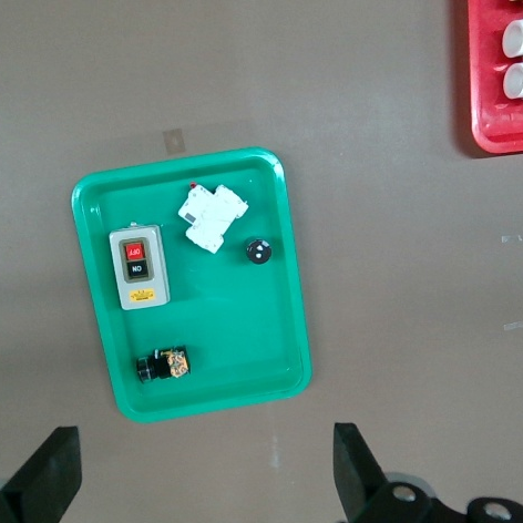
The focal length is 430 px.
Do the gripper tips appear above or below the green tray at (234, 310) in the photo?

below

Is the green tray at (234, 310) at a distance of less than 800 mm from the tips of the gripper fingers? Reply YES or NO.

YES

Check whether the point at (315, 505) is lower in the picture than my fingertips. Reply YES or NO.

YES

